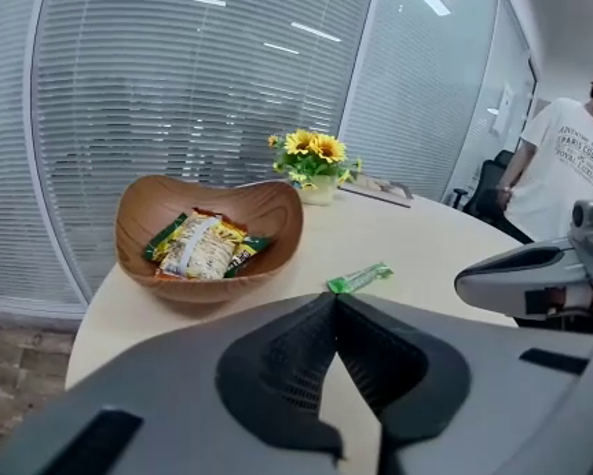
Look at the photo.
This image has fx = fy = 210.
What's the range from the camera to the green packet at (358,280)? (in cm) 28.7 cm.
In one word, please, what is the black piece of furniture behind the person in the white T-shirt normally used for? Sitting
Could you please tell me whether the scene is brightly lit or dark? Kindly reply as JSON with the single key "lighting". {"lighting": "bright"}
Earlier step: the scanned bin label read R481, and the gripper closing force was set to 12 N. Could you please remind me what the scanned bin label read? The scanned bin label read R481.
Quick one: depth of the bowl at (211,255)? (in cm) 20.6 cm.
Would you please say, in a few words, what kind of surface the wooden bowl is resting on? A pale, curved-edge tabletop
